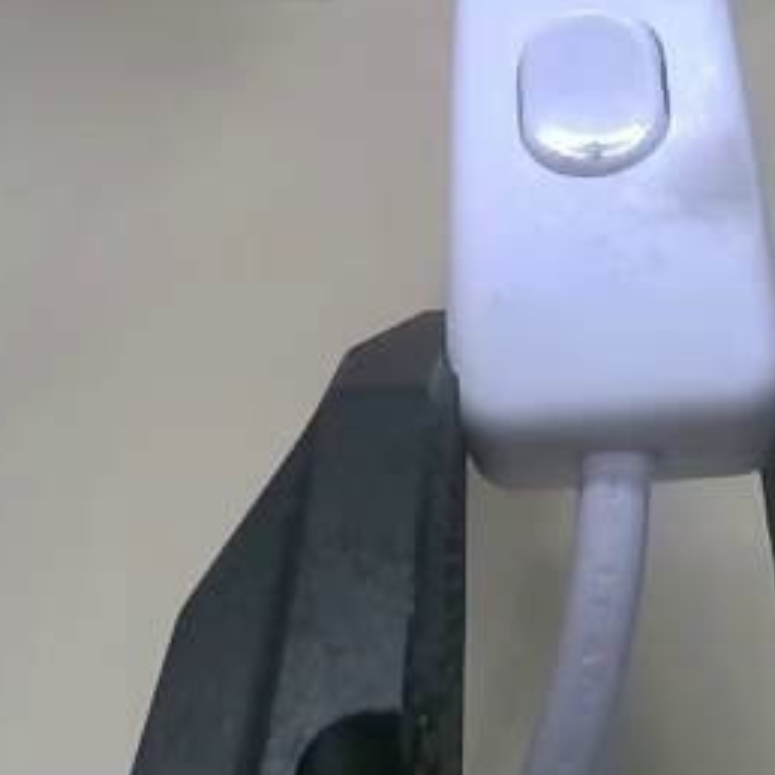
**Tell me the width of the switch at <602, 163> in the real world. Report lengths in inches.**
0.5 in.

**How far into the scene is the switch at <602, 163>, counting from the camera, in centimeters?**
8.8 cm.

